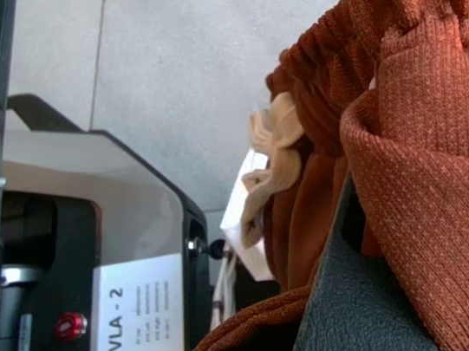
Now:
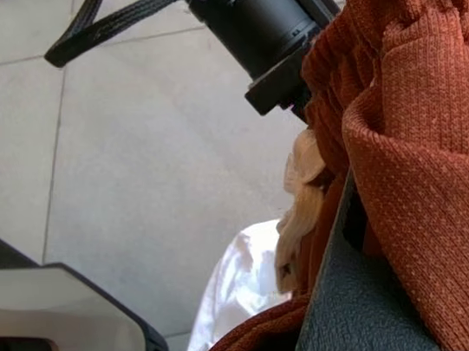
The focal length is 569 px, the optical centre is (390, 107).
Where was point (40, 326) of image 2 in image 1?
[84, 188]
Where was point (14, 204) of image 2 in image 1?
[62, 74]
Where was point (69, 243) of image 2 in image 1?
[115, 115]
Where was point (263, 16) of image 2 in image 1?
moved
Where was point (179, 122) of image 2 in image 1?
[223, 3]
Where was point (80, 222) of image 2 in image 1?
[124, 96]
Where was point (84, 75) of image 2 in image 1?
out of view
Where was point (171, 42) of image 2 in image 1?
out of view
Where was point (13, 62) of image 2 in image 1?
out of view
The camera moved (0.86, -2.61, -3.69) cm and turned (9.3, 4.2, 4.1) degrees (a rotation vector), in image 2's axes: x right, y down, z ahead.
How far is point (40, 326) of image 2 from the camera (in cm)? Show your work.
Same point in image 1: (84, 188)
Lens distortion: too large to triangulate
Depth by eye ≈ 61.5 cm
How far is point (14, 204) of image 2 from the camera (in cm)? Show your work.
Same point in image 1: (62, 74)
Lens distortion: too large to triangulate
Depth by eye ≈ 99.2 cm
